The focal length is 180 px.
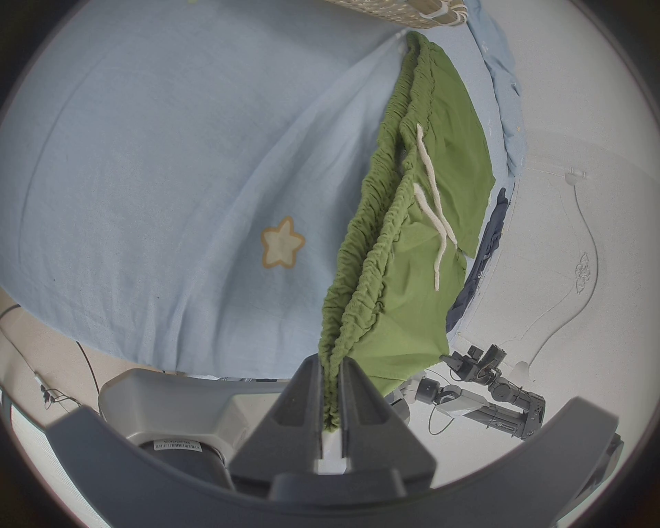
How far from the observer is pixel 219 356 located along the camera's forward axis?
12.4 cm

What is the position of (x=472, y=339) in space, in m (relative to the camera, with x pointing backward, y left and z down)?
(-0.743, -0.761, 0.397)

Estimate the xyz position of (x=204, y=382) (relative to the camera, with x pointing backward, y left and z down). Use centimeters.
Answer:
(-12.0, 11.2, 10.5)

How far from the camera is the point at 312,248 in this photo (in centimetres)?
14.2

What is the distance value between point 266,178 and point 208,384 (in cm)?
17.8

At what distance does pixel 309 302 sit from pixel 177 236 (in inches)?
4.53

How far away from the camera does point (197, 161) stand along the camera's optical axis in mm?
76

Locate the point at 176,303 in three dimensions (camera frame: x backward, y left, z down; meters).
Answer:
(-0.094, 0.102, 0.026)

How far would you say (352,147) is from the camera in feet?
0.417

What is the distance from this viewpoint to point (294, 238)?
12.9 cm

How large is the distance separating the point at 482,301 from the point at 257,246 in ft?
3.665

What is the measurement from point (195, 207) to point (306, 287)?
4.05 inches

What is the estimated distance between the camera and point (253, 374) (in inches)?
5.89

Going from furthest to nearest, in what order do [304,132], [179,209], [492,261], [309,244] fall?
[492,261] > [309,244] > [304,132] > [179,209]

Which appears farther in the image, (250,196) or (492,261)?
(492,261)

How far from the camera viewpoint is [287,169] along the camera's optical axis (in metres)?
0.107

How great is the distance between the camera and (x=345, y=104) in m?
0.108

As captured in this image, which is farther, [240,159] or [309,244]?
[309,244]

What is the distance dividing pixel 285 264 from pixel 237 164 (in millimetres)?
76

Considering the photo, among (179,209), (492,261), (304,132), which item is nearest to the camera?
(179,209)

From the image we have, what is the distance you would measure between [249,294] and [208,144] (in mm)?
102

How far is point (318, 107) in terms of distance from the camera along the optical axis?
99 mm

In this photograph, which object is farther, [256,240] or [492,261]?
[492,261]
